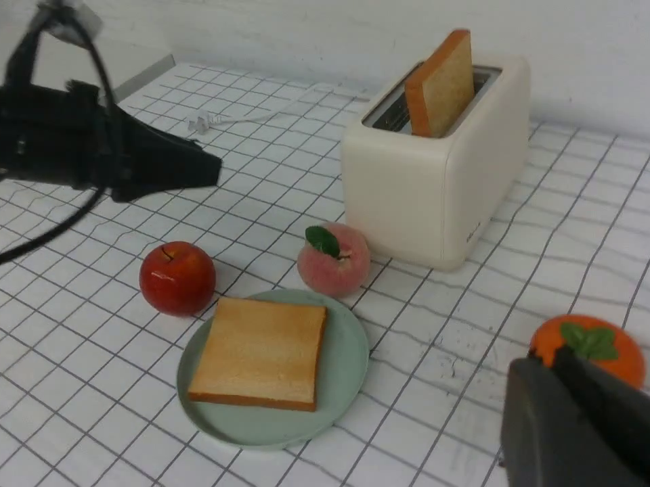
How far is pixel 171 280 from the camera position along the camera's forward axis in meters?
0.622

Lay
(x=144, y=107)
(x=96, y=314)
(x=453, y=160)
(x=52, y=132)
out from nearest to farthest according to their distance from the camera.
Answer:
(x=52, y=132)
(x=453, y=160)
(x=96, y=314)
(x=144, y=107)

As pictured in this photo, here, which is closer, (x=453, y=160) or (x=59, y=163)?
(x=59, y=163)

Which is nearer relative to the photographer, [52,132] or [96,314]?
[52,132]

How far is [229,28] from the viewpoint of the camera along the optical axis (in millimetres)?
1122

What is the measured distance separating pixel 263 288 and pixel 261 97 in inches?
18.78

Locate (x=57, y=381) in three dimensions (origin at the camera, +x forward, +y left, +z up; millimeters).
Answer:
(641, 282, -146)

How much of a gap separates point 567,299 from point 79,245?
607 mm

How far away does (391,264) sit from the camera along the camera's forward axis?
691mm

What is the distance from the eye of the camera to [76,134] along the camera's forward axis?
0.387 m

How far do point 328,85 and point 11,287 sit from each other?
58.5cm

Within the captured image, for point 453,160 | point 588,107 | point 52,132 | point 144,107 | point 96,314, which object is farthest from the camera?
point 144,107

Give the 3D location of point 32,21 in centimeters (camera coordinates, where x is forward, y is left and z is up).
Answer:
(39.7, 18.9, 14.4)

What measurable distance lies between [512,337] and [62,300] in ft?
1.707

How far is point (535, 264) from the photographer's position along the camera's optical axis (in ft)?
2.138

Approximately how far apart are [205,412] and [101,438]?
10.4 cm

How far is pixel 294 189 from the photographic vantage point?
0.831 meters

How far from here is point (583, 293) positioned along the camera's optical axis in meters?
0.609

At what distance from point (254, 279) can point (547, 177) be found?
0.375 metres

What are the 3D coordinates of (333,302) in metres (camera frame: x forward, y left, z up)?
(0.628, -0.009, -0.060)

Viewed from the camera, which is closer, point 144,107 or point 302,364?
point 302,364

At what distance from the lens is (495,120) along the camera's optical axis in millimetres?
597

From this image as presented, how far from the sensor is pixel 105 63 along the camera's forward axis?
1.312 meters
